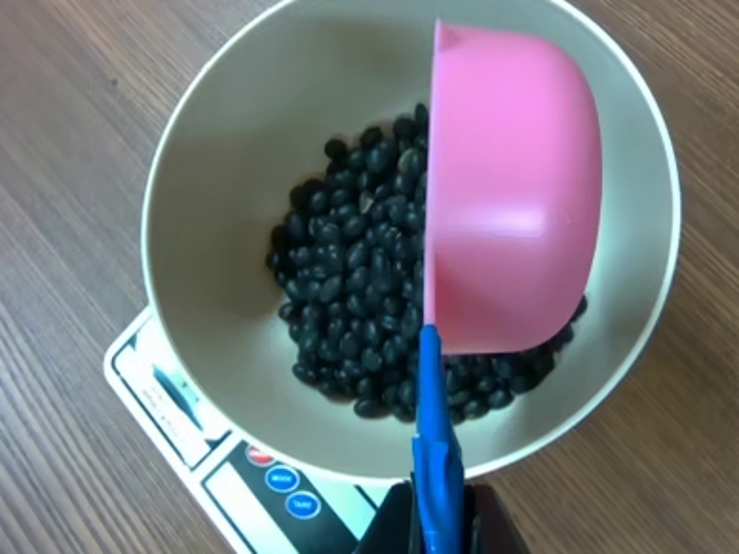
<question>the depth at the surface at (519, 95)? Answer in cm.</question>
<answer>12.4</answer>
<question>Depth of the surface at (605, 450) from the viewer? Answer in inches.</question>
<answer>9.9</answer>
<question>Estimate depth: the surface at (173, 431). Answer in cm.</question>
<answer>28.5</answer>
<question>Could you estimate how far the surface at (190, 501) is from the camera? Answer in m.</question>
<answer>0.294</answer>
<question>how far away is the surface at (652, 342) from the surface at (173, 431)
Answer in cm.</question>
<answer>21.5</answer>
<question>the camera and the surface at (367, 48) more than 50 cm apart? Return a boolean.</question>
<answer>false</answer>
